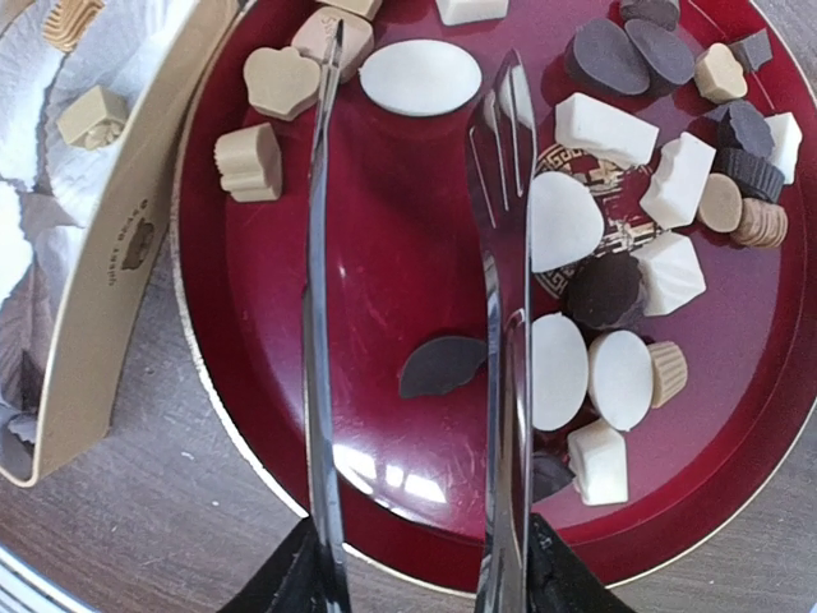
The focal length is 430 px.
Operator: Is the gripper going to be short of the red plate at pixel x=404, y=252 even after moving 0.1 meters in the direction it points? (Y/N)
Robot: N.
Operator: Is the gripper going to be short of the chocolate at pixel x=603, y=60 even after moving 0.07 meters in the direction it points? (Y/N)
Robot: Y.
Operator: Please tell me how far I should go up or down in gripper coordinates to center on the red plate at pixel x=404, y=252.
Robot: Up: 0.043 meters.
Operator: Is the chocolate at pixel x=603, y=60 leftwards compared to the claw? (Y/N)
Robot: N.
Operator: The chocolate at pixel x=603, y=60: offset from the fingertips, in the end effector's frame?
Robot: Right: 0.067 meters, up: 0.116 meters, forward: 0.095 meters.
